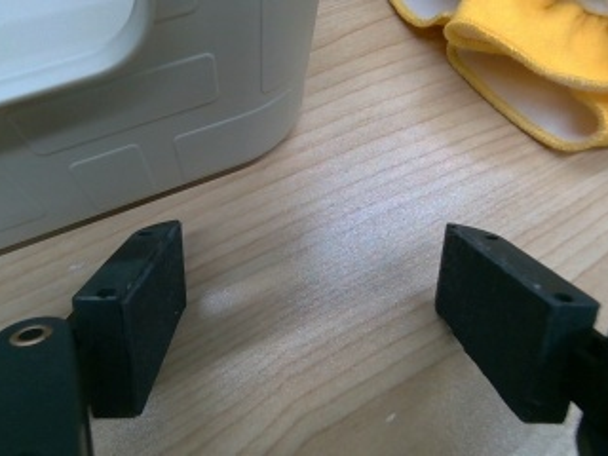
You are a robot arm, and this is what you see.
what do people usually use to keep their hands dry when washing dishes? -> rubber gloves
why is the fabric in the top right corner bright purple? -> it's not purple, it's yellow and white
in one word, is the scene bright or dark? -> bright
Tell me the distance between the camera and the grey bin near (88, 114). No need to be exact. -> 8 cm
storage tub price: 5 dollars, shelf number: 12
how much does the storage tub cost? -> the storage tub costs 5 dollars.
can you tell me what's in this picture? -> a gripper's two dark jaws are open over a wood-grain surface, with part of a grey plastic container at the top left and some yellow and white fabric at the top right.
